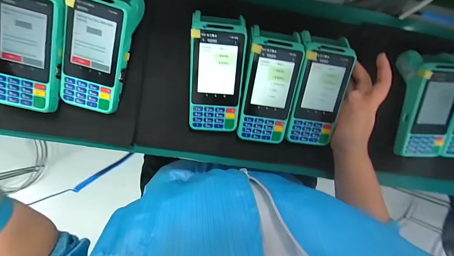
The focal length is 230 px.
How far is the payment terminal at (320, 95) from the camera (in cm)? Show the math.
Opposite edges: (328, 38), (313, 145)
Physical size ≈ 16.6 cm
Size in the image = √((328 - 313)² + (145 - 38)²) = 108 px
Depth = focal length · physical size / size in the image = 230 · 16.6 / 108 = 35.4 cm
